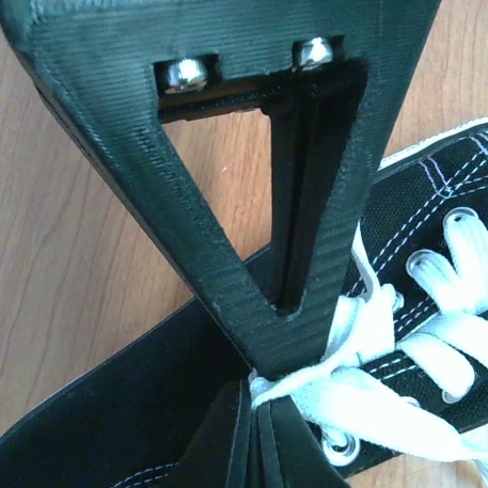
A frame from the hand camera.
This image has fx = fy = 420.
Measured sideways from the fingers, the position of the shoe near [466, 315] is 5 cm to the right.
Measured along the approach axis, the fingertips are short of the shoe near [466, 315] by 2 cm.
